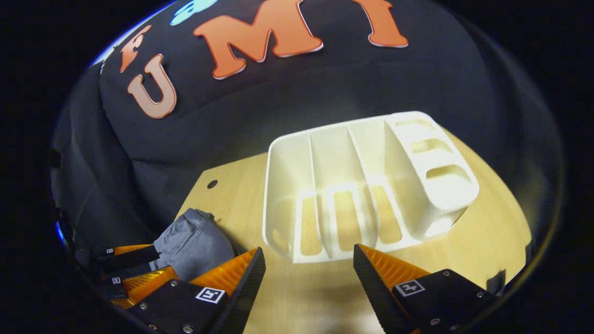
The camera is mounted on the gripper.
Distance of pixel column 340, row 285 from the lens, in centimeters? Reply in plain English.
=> The distance between the lens and pixel column 340, row 285 is 23.7 cm.
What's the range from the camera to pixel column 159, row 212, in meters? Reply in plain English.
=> The distance between the lens and pixel column 159, row 212 is 0.610 m.
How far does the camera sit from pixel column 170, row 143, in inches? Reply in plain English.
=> The z-distance from the camera to pixel column 170, row 143 is 23.0 in.
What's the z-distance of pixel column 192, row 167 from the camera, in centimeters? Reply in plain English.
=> In camera coordinates, pixel column 192, row 167 has a depth of 69.4 cm.
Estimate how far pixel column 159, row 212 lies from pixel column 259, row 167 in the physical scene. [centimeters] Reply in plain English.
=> The vector from pixel column 259, row 167 to pixel column 159, row 212 has a length of 58.5 cm.
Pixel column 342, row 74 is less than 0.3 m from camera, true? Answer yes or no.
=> no
